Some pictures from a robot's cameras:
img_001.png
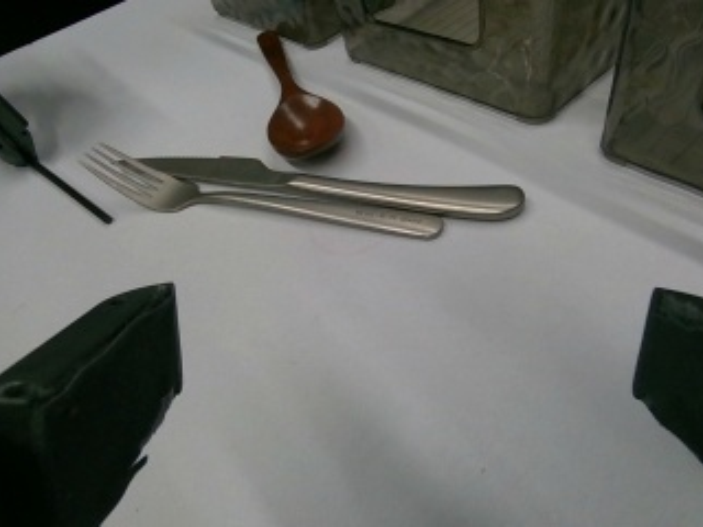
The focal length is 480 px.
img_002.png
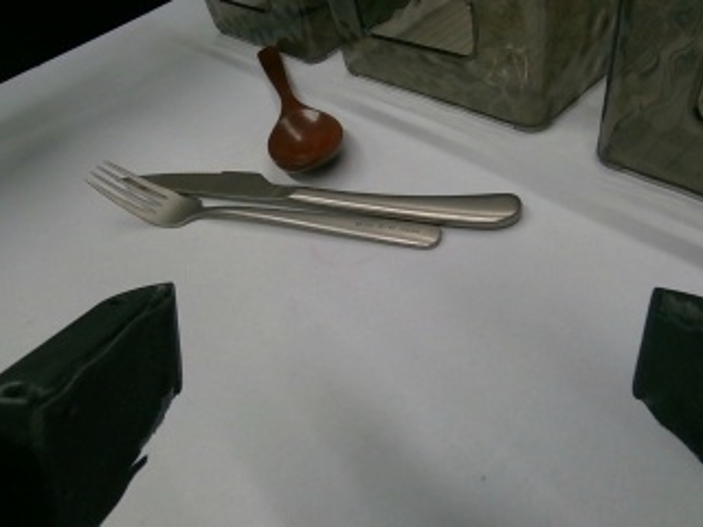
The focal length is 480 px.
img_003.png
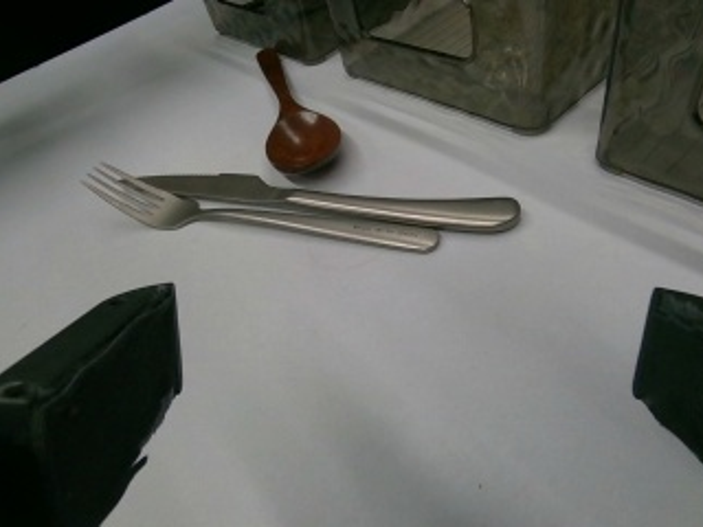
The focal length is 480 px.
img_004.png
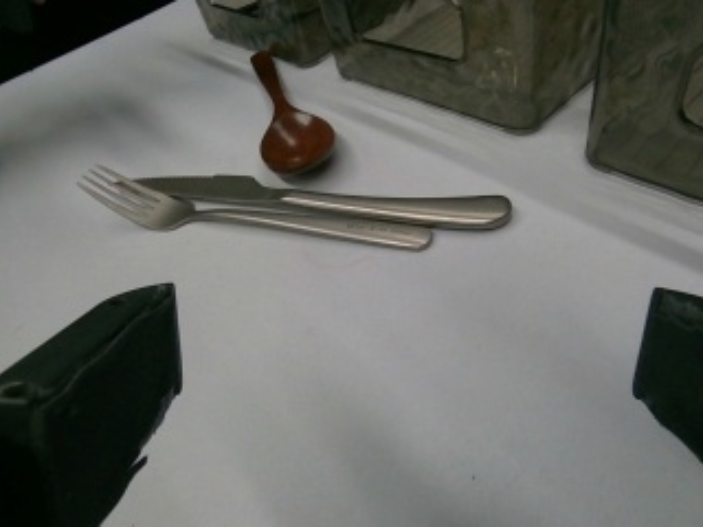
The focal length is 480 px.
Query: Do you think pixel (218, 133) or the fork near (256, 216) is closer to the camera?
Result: fork near (256, 216)
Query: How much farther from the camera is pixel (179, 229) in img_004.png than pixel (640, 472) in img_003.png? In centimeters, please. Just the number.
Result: 12.4
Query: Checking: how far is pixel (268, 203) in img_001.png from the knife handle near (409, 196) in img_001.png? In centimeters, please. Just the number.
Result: 6.9
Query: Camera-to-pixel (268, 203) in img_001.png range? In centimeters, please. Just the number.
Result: 23.2
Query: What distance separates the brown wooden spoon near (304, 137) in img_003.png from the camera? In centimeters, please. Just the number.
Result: 24.5
